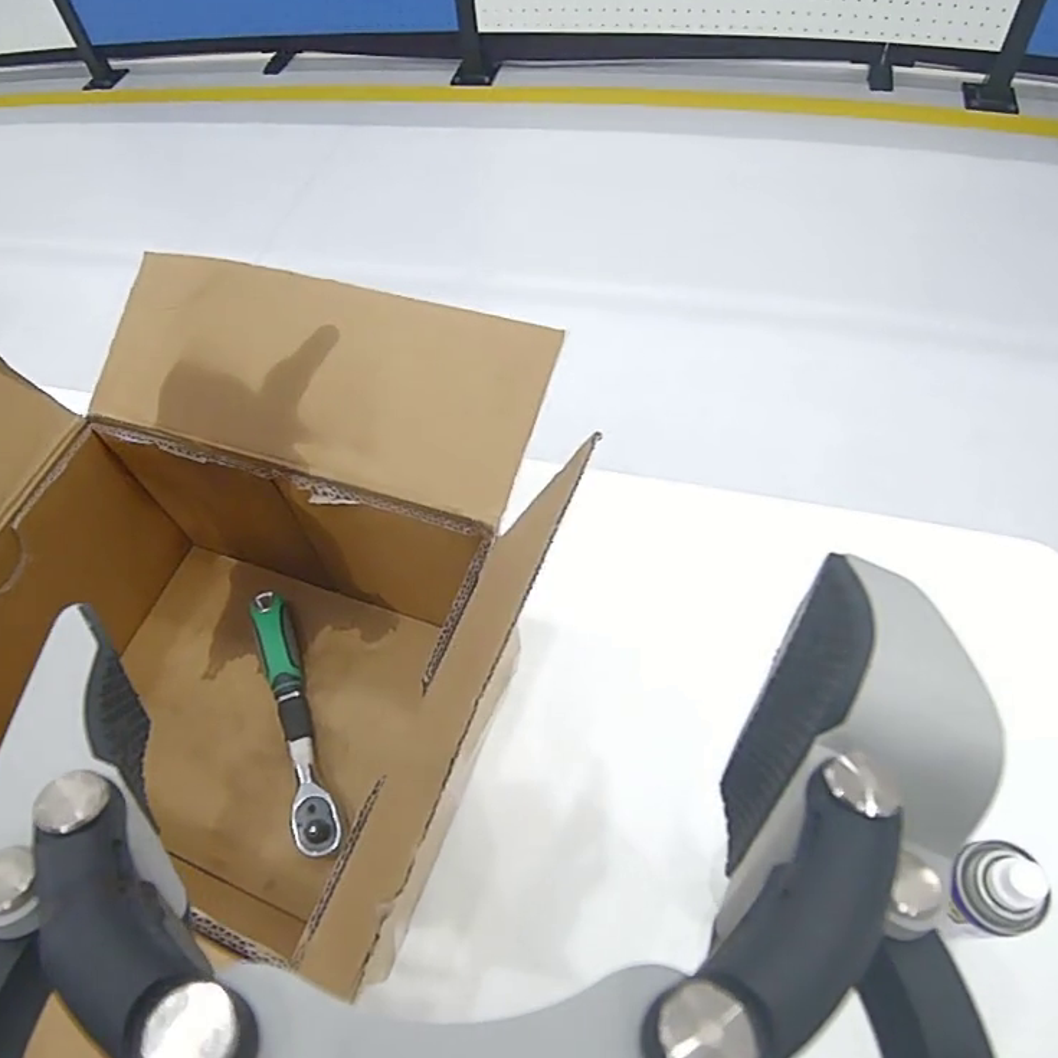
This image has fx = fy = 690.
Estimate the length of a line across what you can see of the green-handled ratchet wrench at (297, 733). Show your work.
Actual size ≈ 19.0 cm
Endpoints: (269, 592), (322, 856)
Size in the image = √((322 - 269)² + (856 - 592)²) = 269 px
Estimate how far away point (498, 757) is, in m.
0.478
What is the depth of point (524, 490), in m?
0.564
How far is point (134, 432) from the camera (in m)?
0.442
